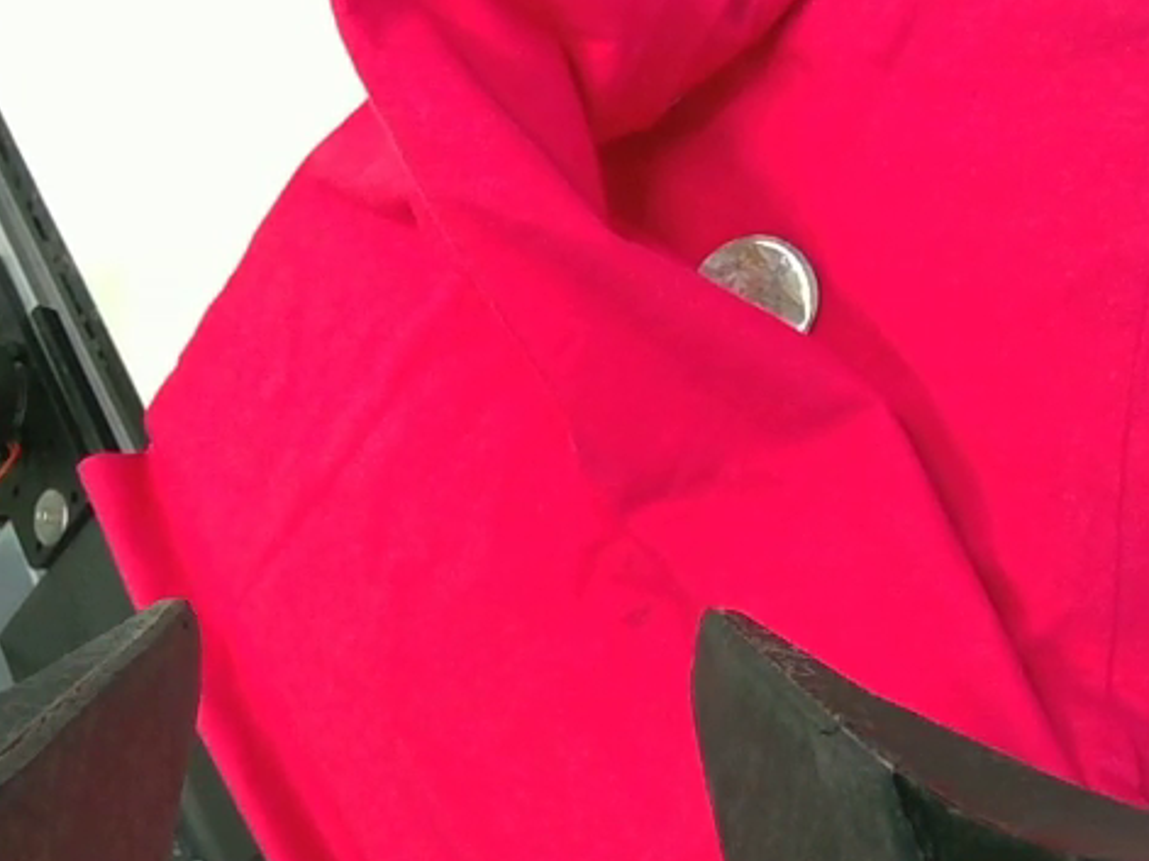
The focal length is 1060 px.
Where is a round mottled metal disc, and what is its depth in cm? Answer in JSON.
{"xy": [784, 281], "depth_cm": 33.7}
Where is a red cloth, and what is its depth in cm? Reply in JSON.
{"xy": [1098, 491], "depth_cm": 28.2}
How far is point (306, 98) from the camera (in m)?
0.49
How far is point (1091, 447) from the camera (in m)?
0.28
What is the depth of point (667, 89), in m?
0.34
